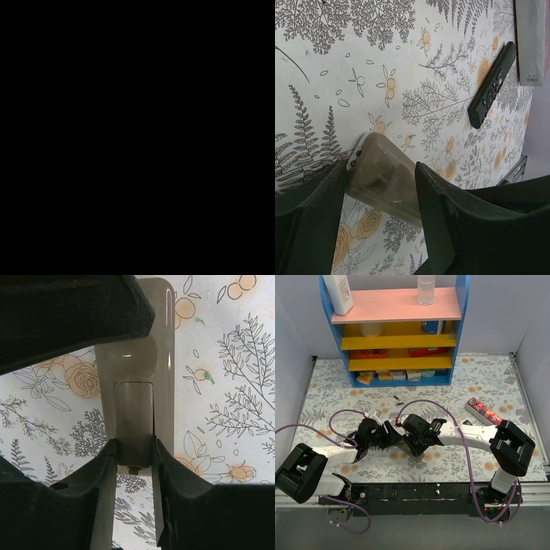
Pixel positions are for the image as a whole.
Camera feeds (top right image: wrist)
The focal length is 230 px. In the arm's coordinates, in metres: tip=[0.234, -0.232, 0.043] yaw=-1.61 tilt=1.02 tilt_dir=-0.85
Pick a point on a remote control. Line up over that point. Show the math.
Remote control: at (492, 86)
Where the gripper would land: (371, 163)
Gap right in the image ≈ 0.235 m
Gap up in the image ≈ 0.049 m
Image right, in the arm's axes = (cos(yaw), sin(yaw)) = (cos(-1.61), sin(-1.61)) = (-0.039, -0.999)
Image up, in the arm's axes = (-sin(yaw), cos(yaw)) = (0.999, -0.039)
Move = gap right * image right + gap up * image up = 0.235 * (-0.039, -0.999) + 0.049 * (0.999, -0.039) = (0.040, -0.237) m
Target = tip + move = (0.234, -0.232) + (0.040, -0.237) = (0.274, -0.469) m
Distance to move = sqrt(0.040^2 + (-0.237)^2) = 0.240 m
Already lined up (within 0.02 m)? 0.240 >= 0.02, so no
